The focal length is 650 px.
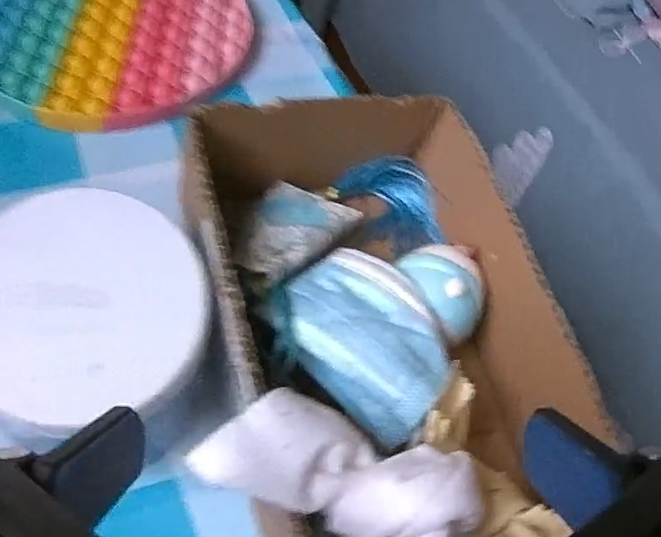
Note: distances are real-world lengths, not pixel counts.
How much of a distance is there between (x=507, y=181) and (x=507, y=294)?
1.672 ft

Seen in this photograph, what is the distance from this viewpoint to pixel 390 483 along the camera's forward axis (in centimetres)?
19.1

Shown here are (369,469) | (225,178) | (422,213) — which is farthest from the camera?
(422,213)

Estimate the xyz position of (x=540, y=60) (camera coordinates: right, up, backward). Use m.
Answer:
(0.239, 0.236, -0.681)

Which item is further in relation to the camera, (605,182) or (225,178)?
(605,182)

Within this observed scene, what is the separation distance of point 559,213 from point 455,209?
16.77 inches

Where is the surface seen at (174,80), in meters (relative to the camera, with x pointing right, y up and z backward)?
(-0.092, 0.110, -0.362)

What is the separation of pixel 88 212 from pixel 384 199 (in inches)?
6.42

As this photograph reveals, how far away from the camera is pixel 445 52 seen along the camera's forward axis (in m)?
0.812

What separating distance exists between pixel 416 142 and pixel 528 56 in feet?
1.436

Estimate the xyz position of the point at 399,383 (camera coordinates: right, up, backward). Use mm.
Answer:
(25, -42, -237)

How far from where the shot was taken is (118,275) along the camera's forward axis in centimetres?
21.8

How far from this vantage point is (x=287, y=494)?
18.5 centimetres

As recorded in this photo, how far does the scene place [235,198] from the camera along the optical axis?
31.6 cm

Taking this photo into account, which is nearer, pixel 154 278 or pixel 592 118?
pixel 154 278

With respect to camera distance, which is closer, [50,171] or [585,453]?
[585,453]

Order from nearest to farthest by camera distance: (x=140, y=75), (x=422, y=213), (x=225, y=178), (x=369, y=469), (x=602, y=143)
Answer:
(x=369, y=469), (x=225, y=178), (x=422, y=213), (x=140, y=75), (x=602, y=143)

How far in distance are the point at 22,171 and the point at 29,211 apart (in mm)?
109

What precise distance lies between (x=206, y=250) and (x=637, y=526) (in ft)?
0.650

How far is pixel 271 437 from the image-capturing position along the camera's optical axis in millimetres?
187

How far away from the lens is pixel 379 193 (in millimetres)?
339

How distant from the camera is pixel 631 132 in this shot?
0.638 metres

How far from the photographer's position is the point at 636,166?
607mm
